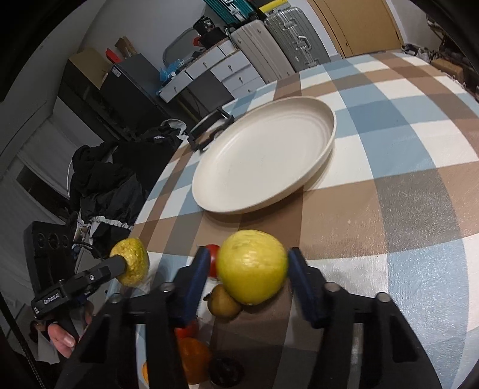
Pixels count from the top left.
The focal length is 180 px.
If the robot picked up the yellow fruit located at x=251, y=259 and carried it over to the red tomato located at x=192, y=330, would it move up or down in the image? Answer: down
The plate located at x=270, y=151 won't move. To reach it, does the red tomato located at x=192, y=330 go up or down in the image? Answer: up
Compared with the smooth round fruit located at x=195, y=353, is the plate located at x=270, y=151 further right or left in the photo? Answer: right
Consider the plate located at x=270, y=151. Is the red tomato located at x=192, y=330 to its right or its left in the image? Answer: left
